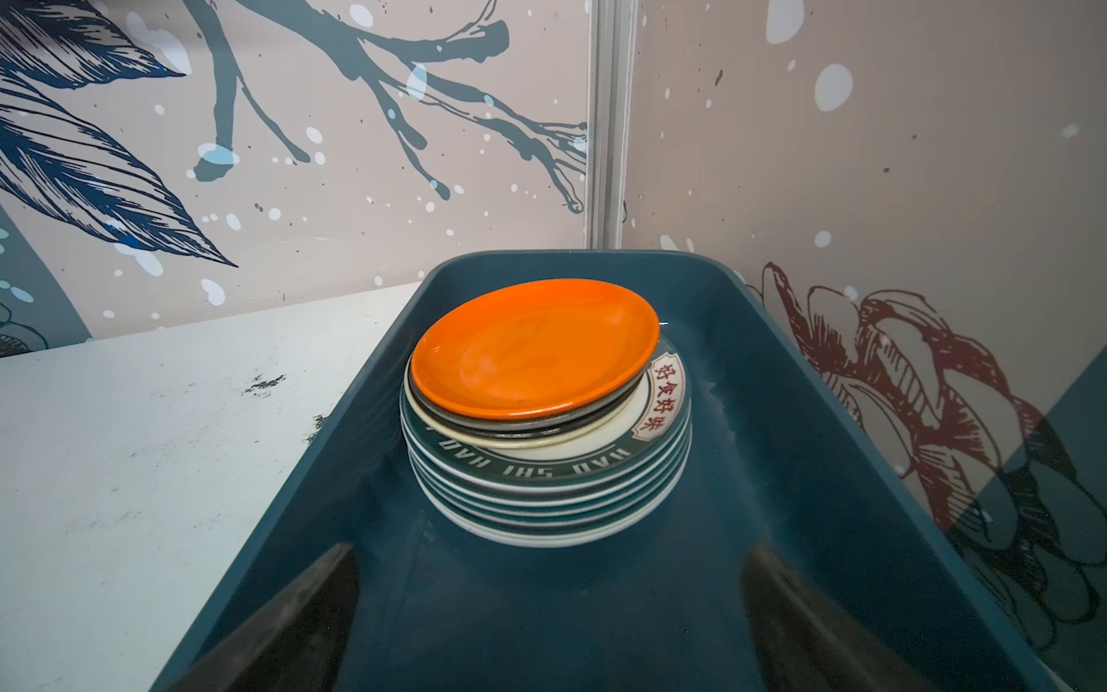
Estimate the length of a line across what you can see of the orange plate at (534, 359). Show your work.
Actual size ≈ 14.4 cm
Edges: (411, 367), (659, 333)
Size in the image = √((659 - 411)² + (367 - 333)²) = 250 px
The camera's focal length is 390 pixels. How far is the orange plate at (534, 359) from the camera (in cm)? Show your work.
Depth = focal length · actual size / size in the image = 390 · 14.4 / 250 = 22.5 cm
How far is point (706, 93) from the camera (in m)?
0.327
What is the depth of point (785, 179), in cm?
27.5
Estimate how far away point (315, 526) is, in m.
0.164
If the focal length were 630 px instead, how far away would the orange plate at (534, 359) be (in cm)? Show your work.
Depth = focal length · actual size / size in the image = 630 · 14.4 / 250 = 36.3 cm
